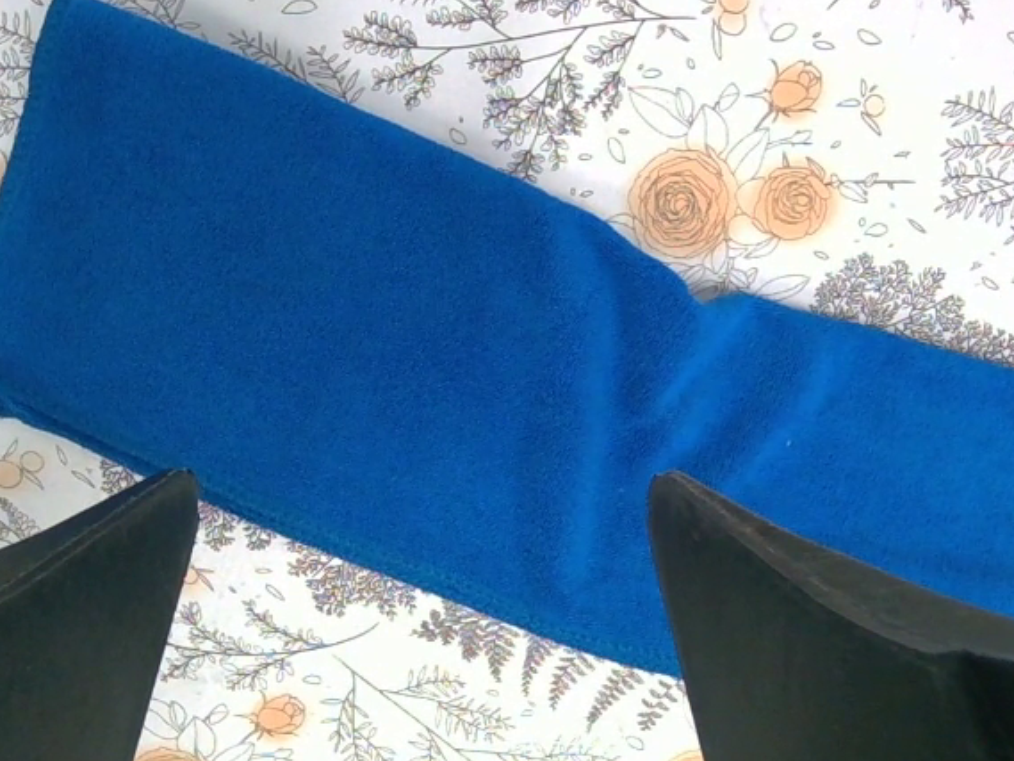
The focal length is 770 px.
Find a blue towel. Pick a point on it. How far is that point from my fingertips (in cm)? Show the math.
Where the fingertips would meet: at (421, 489), depth ≈ 14.9 cm
Blue towel: at (277, 302), depth ≈ 27.3 cm
Ahead = object depth − fingertip depth = 27.3 − 14.9 = 12.4 cm
Right of the fingertips ≈ -5.3 cm
Down from the fingertips ≈ -5.0 cm
Straight-line distance = √(ahead² + right² + down²) = √(12.4² + (-5.3)² + (-5.0)²) = 14.4 cm
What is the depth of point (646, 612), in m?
0.298
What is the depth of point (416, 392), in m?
0.280
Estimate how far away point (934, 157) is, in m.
0.276
